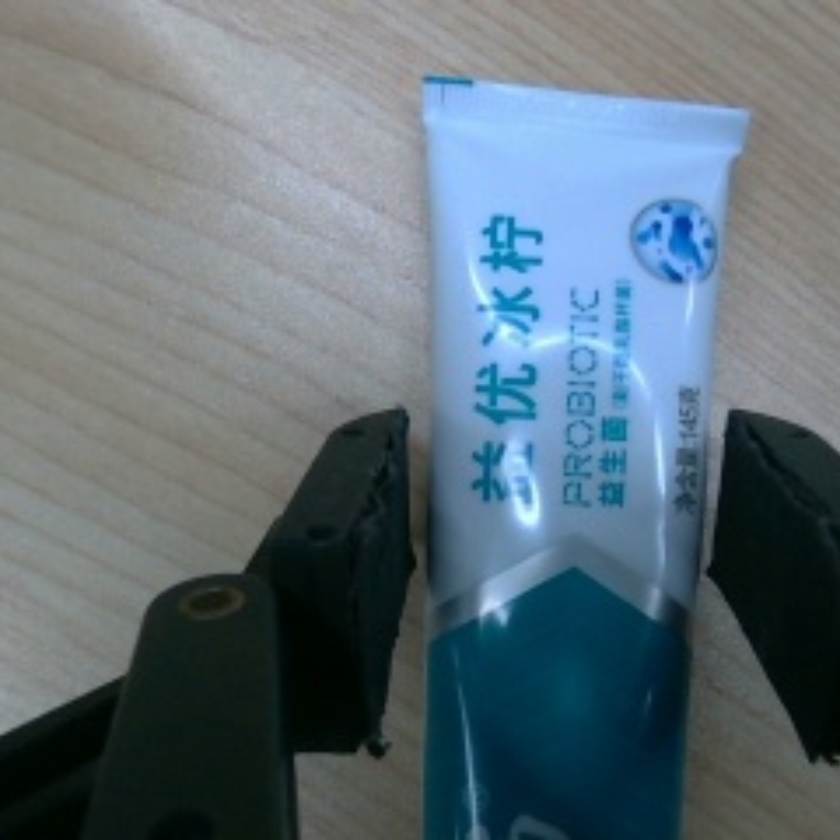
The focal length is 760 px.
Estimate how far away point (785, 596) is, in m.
0.079
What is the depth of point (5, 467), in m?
0.112
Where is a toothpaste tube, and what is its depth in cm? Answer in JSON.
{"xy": [575, 176], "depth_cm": 10.3}
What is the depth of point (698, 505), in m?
0.086
